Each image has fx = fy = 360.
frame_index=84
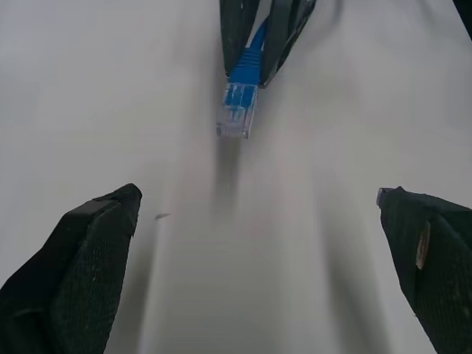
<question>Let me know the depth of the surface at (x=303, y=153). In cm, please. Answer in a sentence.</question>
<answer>Measured from the camera, the surface at (x=303, y=153) is 17 centimeters away.</answer>
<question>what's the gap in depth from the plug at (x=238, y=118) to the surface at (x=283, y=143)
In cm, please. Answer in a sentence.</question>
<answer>How much farther the surface at (x=283, y=143) is than the plug at (x=238, y=118) from the camera: 5 centimeters.</answer>
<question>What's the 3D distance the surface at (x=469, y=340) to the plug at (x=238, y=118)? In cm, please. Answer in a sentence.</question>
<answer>Between the surface at (x=469, y=340) and the plug at (x=238, y=118), the distance is 8 centimeters.</answer>
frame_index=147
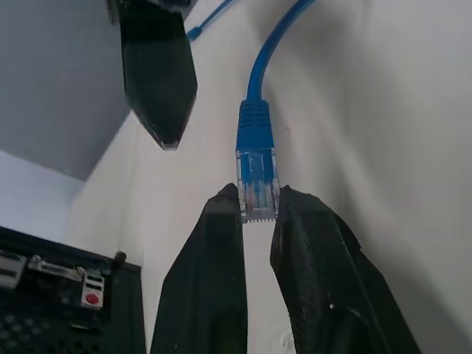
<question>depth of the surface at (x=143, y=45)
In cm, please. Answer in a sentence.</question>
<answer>The surface at (x=143, y=45) lies at roughly 13 centimeters from the camera.</answer>
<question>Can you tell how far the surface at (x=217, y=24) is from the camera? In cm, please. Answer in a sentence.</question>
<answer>The estimated depth of the surface at (x=217, y=24) from the camera is 36 centimeters.</answer>
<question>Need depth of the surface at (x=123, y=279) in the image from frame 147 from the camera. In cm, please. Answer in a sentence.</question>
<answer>The surface at (x=123, y=279) in the image from frame 147 has a depth from the camera of 28 centimeters.</answer>
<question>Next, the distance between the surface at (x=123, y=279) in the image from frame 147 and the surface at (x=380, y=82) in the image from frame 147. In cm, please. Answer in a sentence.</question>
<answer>In the real scene, the surface at (x=123, y=279) in the image from frame 147 and the surface at (x=380, y=82) in the image from frame 147 are separated by 24 centimeters, point to point.</answer>
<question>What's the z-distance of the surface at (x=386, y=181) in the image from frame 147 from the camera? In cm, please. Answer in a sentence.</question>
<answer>The camera sees the surface at (x=386, y=181) in the image from frame 147 at a depth of 13 centimeters.</answer>
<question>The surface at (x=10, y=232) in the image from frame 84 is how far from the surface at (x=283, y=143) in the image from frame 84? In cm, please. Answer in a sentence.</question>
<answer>The estimated distance from the surface at (x=10, y=232) in the image from frame 84 to the surface at (x=283, y=143) in the image from frame 84 is 13 centimeters.</answer>
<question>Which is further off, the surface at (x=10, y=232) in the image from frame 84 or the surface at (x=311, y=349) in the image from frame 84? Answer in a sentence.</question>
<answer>Of the two, the surface at (x=10, y=232) in the image from frame 84 and the surface at (x=311, y=349) in the image from frame 84, the farther is the surface at (x=10, y=232) in the image from frame 84.</answer>
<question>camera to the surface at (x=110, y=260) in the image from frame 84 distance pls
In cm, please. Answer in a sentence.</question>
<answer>The depth of the surface at (x=110, y=260) in the image from frame 84 is 8 centimeters.</answer>
